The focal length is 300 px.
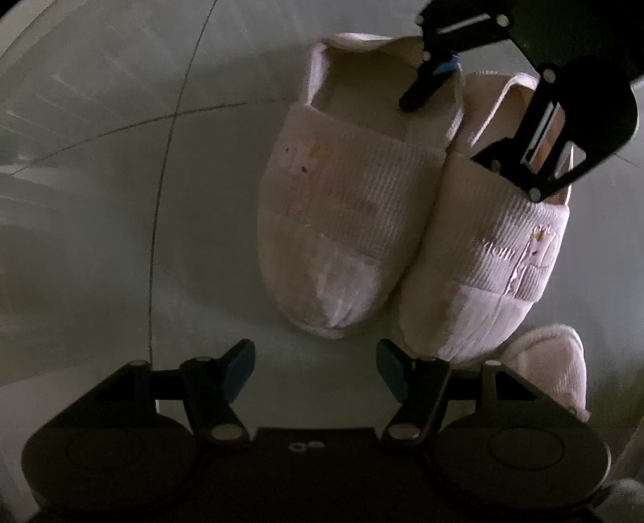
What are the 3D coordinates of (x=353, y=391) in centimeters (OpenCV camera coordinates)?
(2.8, 9.4, 22.3)

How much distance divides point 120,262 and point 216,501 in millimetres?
285

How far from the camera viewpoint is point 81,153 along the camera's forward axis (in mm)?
267

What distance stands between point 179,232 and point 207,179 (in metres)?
0.05

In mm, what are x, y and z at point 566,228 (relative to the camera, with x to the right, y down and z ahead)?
(222, -39, 196)

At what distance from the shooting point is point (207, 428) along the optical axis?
2.31 inches

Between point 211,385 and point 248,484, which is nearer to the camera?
point 248,484

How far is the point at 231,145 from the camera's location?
9.46 inches

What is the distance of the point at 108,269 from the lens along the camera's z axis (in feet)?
0.83

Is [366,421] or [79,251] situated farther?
[79,251]

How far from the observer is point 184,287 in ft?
0.80

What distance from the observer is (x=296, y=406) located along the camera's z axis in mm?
229

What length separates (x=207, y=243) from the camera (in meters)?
0.24

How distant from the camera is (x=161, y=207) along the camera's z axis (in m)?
0.25

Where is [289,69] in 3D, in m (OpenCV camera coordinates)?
(-0.027, -0.193, 0.236)

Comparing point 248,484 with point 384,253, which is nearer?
point 248,484

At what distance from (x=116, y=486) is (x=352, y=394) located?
207 mm

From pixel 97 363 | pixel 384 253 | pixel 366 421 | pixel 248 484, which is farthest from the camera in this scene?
pixel 97 363

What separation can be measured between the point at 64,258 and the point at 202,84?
0.26 meters

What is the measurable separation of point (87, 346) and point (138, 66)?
1.145 feet

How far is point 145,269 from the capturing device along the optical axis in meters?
0.25

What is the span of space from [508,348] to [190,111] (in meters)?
0.35

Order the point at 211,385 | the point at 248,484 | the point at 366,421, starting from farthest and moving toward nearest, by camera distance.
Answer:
the point at 366,421
the point at 211,385
the point at 248,484
